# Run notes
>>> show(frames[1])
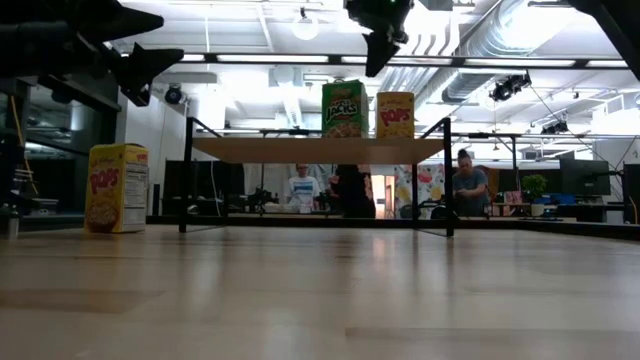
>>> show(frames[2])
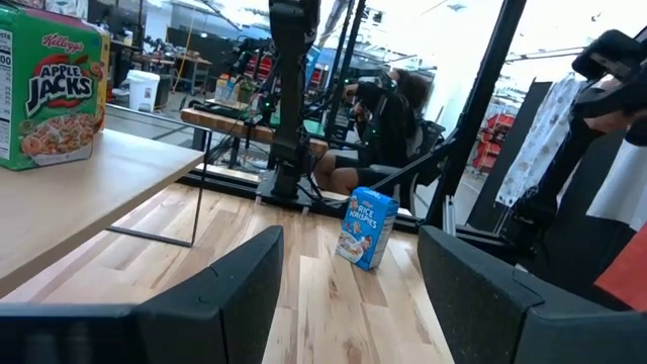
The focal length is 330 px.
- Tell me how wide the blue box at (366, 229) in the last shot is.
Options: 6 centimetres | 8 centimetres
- 8 centimetres
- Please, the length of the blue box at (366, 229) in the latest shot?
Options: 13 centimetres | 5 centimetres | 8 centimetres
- 13 centimetres
